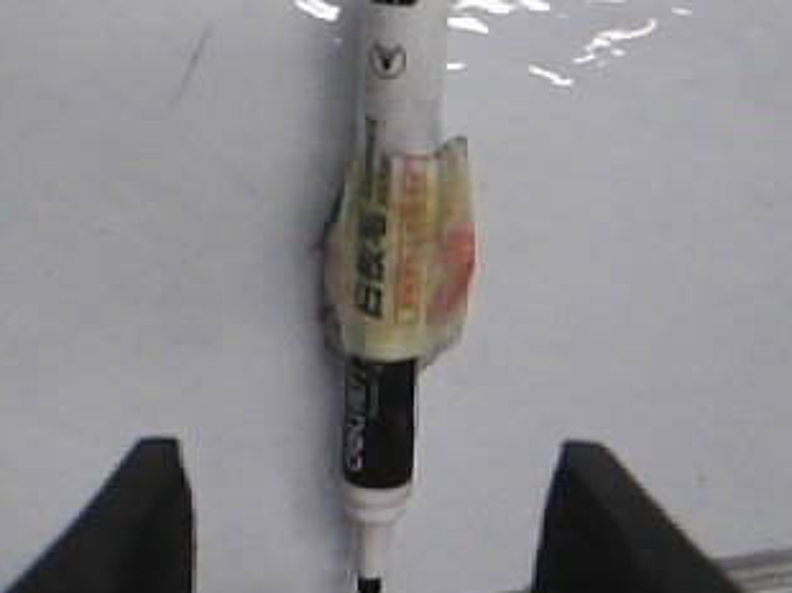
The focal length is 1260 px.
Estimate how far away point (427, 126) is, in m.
0.217
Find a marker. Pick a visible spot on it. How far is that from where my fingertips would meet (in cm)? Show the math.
Where the fingertips would meet: pixel (363, 529), depth ≈ 11.6 cm
Marker: pixel (402, 233), depth ≈ 22.1 cm
Forward = object depth − fingertip depth = 22.1 − 11.6 = 10.5 cm
Right of the fingertips ≈ 0.7 cm
Down from the fingertips ≈ -2.2 cm
Straight-line distance = √(forward² + right² + down²) = √(10.5² + 0.7² + (-2.2)²) = 10.8 cm
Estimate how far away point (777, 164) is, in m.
0.258
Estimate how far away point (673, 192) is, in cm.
25.7
